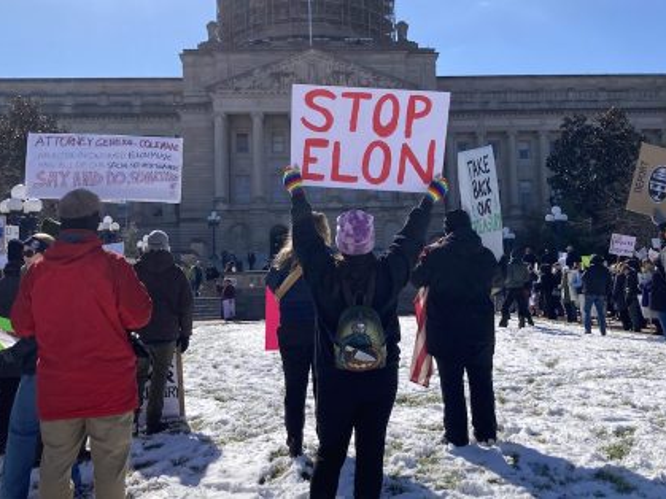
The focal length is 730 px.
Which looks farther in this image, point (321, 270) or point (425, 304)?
point (425, 304)

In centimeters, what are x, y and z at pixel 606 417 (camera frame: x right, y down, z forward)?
(263, 162, 697)

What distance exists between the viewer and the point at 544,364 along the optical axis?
411 inches

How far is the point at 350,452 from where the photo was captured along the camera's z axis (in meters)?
6.22

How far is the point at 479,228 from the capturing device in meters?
8.32

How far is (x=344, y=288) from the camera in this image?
4.14 meters

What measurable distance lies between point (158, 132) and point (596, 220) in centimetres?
3781

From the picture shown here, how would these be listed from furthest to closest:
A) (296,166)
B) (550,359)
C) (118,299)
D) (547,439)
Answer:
(550,359) → (547,439) → (296,166) → (118,299)

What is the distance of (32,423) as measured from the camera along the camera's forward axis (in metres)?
4.84

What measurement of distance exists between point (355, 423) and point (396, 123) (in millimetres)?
2529

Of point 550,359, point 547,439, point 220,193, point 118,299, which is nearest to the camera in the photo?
point 118,299

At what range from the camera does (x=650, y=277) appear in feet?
50.1

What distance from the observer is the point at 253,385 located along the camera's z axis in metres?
9.49

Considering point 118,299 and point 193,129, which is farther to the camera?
point 193,129

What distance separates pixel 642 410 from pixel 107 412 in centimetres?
548

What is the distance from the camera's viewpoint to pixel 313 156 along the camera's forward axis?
559 cm

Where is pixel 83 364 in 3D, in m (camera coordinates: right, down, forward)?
(-1.35, 0.63, 3.97)

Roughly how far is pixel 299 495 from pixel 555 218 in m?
24.1

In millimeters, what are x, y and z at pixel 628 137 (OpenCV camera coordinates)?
(19091, -7238, 46694)

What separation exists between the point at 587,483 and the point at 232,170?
57.8 meters

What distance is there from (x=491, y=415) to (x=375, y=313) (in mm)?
2539

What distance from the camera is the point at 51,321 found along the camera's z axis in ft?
13.1

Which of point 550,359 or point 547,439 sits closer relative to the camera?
point 547,439
